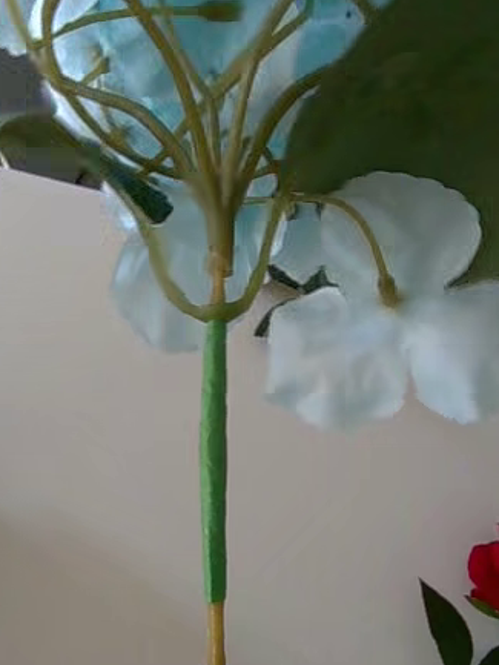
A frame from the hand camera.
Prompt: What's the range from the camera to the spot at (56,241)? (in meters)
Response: 0.503 m

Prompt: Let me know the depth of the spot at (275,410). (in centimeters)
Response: 47.4 cm

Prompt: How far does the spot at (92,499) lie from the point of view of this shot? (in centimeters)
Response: 42.1 cm

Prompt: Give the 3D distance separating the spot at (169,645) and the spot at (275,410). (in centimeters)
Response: 18.9 cm

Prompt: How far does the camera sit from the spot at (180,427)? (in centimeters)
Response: 45.5 cm

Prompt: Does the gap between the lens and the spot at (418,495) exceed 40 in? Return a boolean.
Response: false

